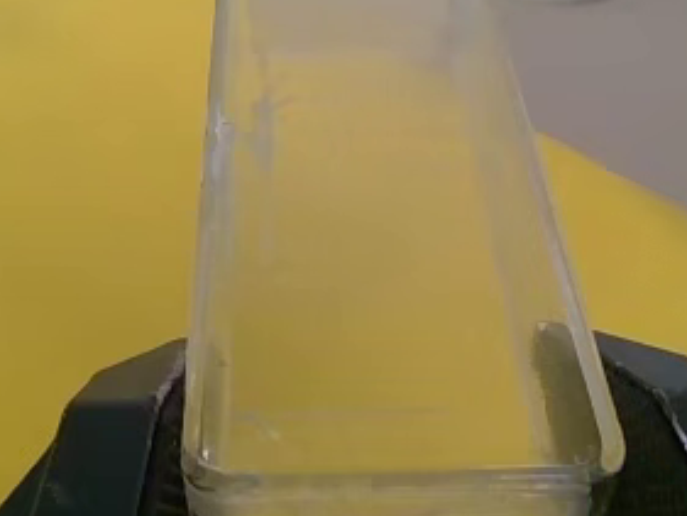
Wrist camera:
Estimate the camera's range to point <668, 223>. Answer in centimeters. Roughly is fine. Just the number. 38
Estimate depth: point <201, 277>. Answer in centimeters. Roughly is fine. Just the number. 10
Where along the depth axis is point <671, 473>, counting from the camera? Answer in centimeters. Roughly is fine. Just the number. 7
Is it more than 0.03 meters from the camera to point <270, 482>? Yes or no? yes
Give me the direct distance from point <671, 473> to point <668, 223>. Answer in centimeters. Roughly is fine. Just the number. 33
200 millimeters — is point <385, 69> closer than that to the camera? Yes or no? yes
